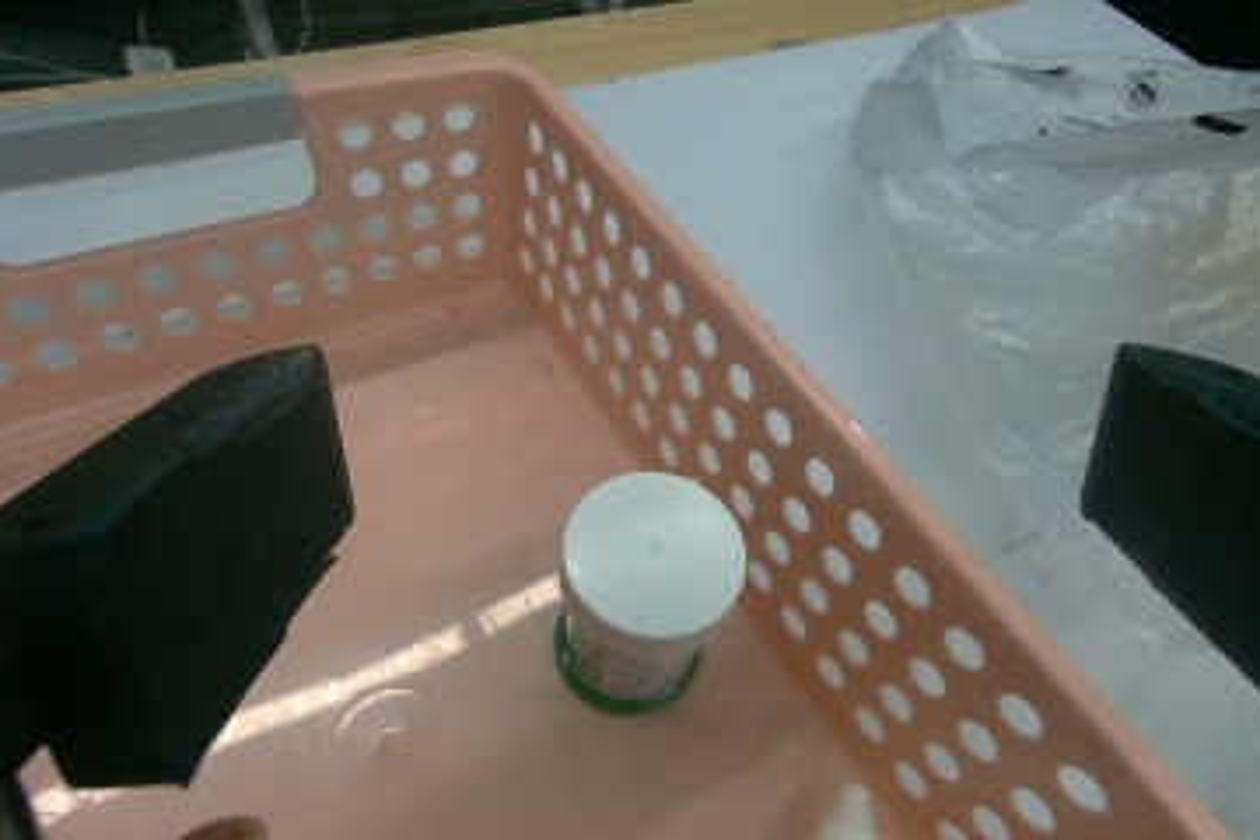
> distance from camera to the white-capped jar? Measure in centimetres. Roughly is fine.
Maybe 16 centimetres.
> Any idea how wide the white-capped jar is? Measure in centimetres. Roughly is fine.
About 4 centimetres.
